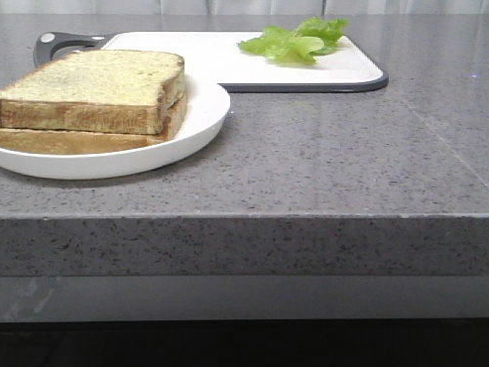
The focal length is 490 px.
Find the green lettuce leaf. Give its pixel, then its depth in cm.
(315, 34), 55.3 cm
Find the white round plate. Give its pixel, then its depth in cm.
(207, 106), 39.8 cm
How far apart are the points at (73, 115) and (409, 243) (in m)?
0.210
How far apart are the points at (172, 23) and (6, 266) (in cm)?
64.5
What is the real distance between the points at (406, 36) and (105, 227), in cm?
75.1
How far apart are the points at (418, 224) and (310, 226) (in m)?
0.057
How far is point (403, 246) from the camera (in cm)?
26.6
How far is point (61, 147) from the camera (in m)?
0.303
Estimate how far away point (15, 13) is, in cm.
85.7
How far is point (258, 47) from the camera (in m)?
0.540
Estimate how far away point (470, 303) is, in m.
0.309
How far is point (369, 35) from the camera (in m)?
0.869
